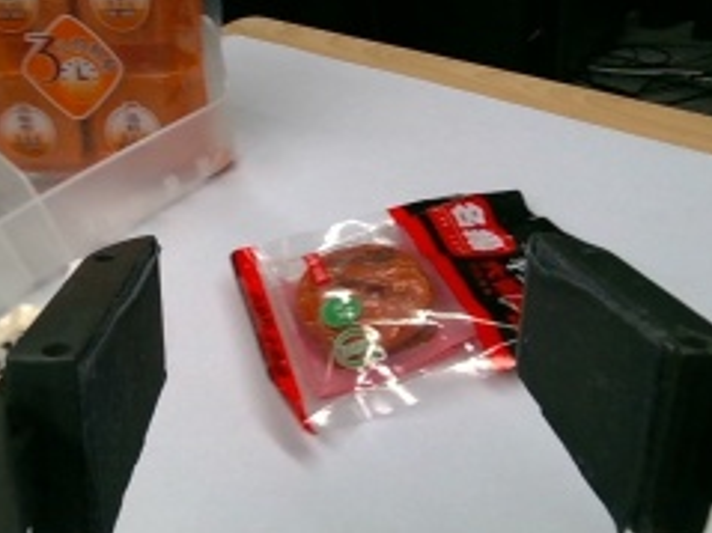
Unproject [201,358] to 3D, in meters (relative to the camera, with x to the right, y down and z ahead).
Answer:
(-0.071, 0.042, 0.291)

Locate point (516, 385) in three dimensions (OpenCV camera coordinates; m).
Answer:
(0.062, 0.046, 0.264)

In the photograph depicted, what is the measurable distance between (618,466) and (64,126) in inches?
15.16

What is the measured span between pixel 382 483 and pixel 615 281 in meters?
0.17

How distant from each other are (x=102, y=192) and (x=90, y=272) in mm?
280

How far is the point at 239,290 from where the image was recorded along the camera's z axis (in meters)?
0.33

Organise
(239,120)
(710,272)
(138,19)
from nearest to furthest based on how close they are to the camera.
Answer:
(710,272)
(138,19)
(239,120)

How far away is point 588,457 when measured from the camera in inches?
3.45

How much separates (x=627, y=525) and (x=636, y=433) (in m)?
0.01

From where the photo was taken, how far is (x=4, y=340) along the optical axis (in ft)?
0.96

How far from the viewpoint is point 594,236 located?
32.7 centimetres

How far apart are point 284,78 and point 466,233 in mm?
265

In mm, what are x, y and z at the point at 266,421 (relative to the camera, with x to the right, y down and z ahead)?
(-37, 62, 262)

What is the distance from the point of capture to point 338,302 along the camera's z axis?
0.28 m

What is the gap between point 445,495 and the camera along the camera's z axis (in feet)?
0.76

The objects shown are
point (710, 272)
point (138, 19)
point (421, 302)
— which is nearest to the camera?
point (421, 302)

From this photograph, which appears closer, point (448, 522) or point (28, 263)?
point (448, 522)

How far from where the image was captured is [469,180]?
1.232ft

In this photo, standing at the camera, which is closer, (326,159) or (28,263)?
(28,263)

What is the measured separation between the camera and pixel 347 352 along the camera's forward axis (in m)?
0.26

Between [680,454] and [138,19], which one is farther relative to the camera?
[138,19]

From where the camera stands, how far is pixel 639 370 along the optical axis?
7.7 centimetres

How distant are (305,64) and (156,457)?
0.37m
